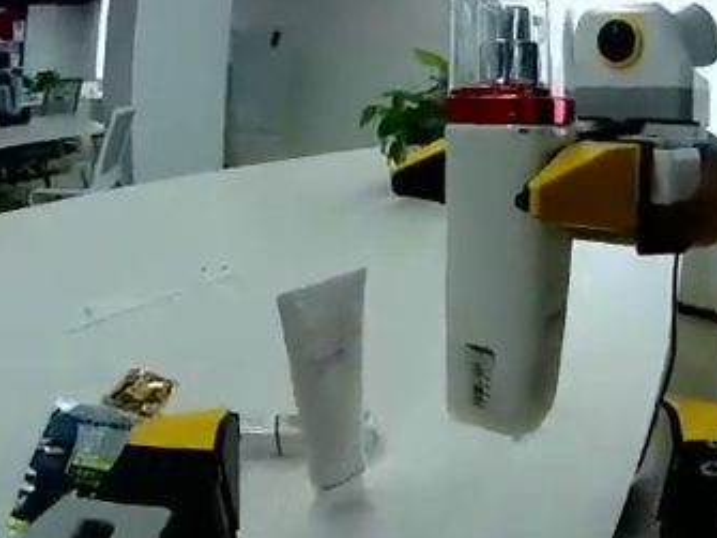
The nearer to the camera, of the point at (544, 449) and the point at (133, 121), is the point at (544, 449).
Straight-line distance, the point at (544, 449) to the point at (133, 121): 116 inches.
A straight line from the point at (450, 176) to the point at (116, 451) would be 14 inches long.
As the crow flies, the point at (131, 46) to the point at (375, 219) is 96 inches.
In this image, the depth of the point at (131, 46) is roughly 93 inches.
